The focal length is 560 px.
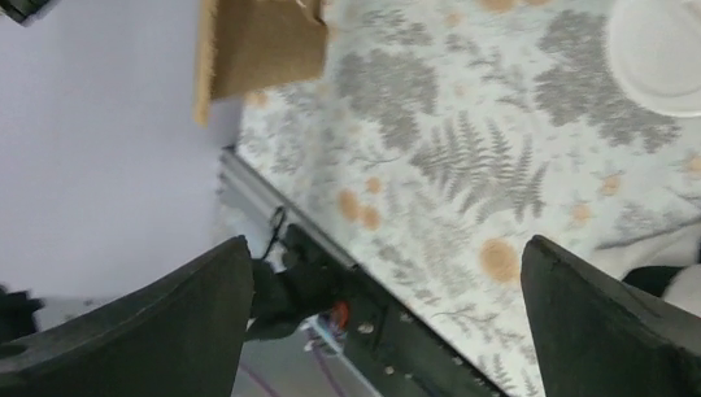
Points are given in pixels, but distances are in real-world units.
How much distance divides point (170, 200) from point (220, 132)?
0.421ft

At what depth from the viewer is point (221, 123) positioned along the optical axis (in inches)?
34.30

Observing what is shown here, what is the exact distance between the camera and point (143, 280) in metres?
0.927

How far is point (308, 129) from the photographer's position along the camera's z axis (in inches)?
27.87

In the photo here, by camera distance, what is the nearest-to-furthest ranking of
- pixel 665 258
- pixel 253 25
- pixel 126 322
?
pixel 126 322 → pixel 253 25 → pixel 665 258

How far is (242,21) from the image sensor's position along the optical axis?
16.7 centimetres

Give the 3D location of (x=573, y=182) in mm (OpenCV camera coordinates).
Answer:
(179, -13, 438)

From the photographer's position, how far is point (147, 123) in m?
0.797

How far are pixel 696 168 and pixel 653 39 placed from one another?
0.418 feet

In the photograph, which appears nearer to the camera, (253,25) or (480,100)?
(253,25)

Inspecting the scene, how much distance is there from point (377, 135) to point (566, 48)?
0.239m

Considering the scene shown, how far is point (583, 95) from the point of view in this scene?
0.419 metres

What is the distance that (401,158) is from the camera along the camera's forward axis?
585mm

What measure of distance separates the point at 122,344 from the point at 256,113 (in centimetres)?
73.9

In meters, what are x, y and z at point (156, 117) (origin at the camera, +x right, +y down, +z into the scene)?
(-0.271, -0.115, 0.802)

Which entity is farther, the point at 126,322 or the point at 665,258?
the point at 665,258

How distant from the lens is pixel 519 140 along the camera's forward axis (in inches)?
18.54
